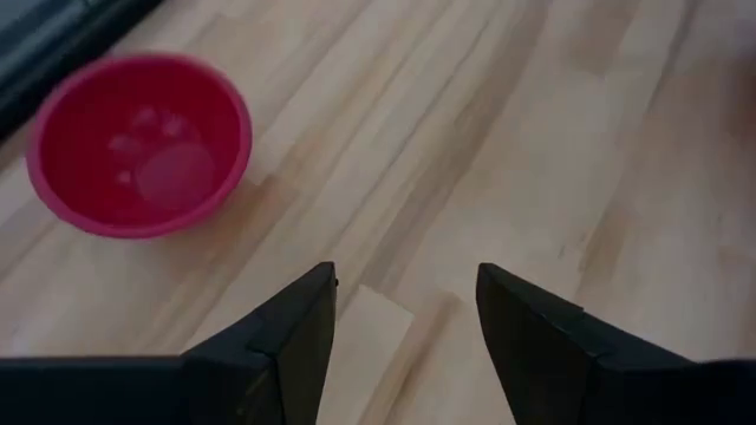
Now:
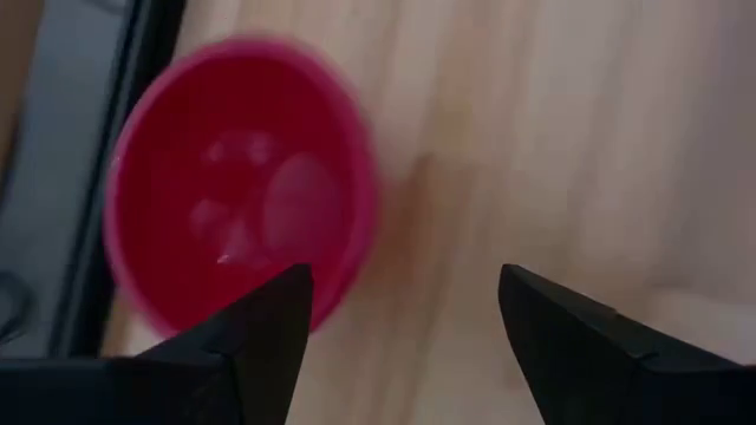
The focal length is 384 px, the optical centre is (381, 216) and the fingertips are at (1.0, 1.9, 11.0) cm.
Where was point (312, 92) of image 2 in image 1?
[232, 112]
